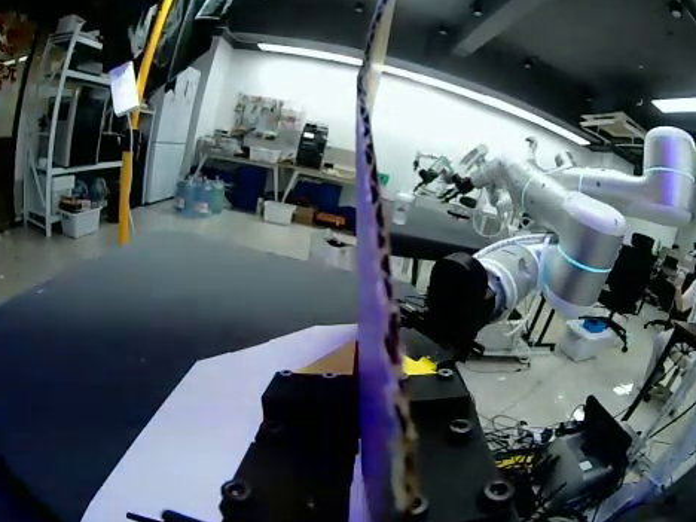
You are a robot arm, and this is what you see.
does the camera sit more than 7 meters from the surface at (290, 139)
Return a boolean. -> false
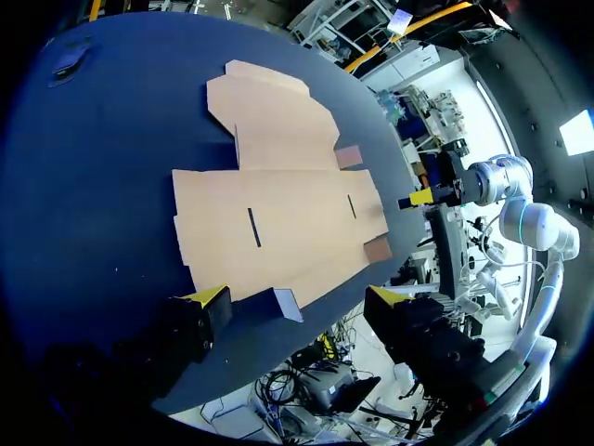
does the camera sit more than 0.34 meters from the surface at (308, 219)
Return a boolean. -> false
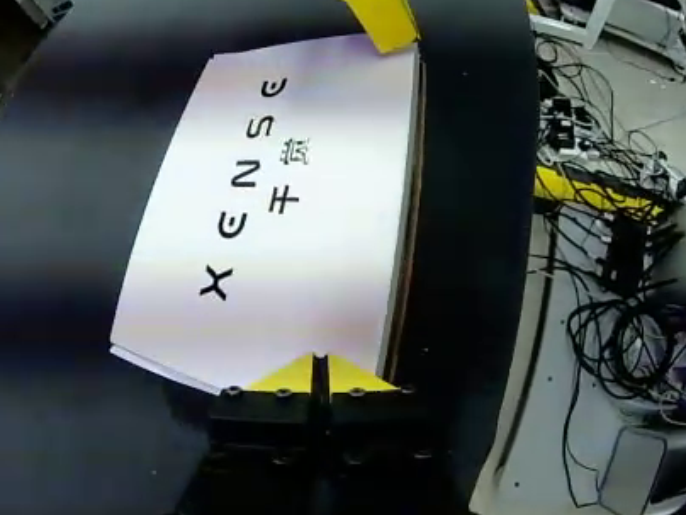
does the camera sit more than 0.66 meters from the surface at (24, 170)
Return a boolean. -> false
